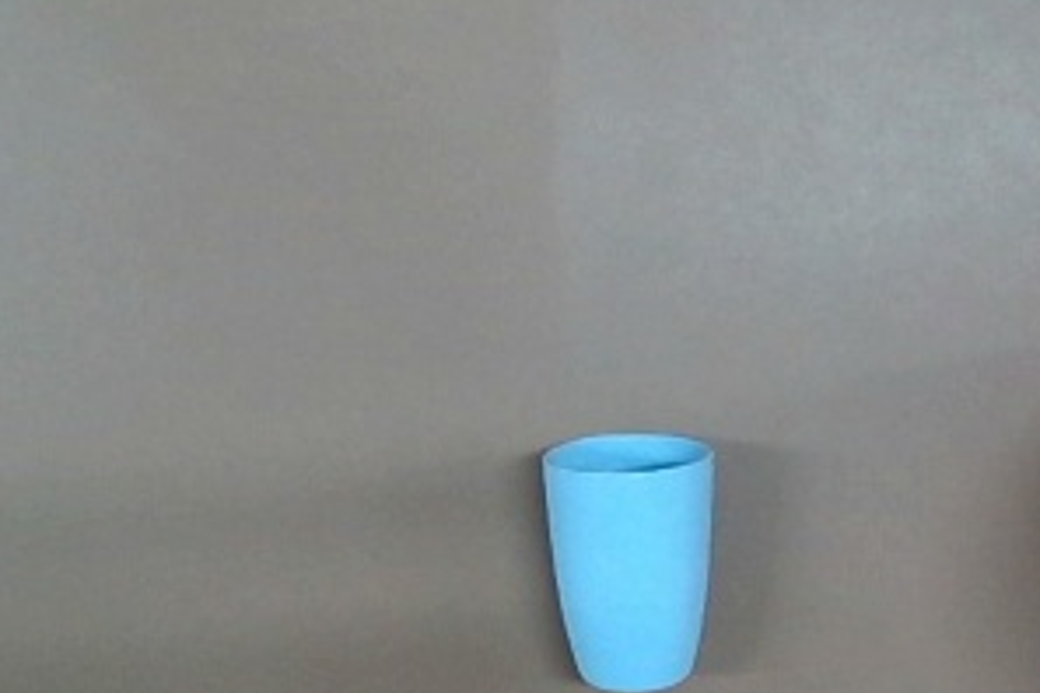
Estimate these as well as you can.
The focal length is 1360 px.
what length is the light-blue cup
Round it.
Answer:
12 cm
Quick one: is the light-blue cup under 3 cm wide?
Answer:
No
